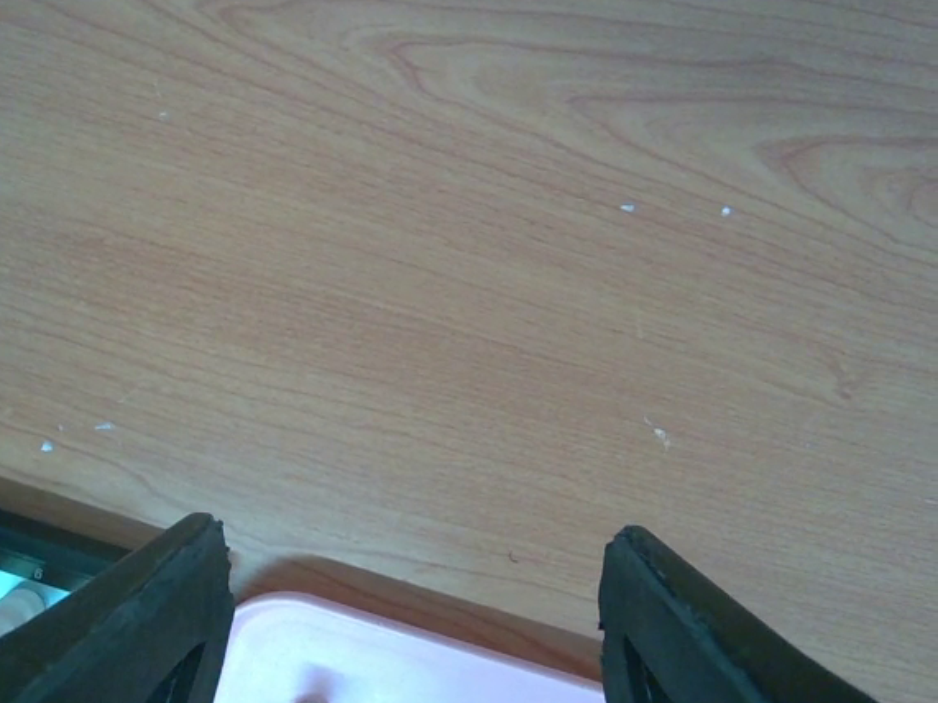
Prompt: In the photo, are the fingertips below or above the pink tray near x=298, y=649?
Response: above

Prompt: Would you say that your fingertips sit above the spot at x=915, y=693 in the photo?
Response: yes

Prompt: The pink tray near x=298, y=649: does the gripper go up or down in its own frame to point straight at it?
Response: down

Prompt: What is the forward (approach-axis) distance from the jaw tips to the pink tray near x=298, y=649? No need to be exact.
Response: about 4 in

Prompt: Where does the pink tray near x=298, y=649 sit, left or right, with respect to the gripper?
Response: left

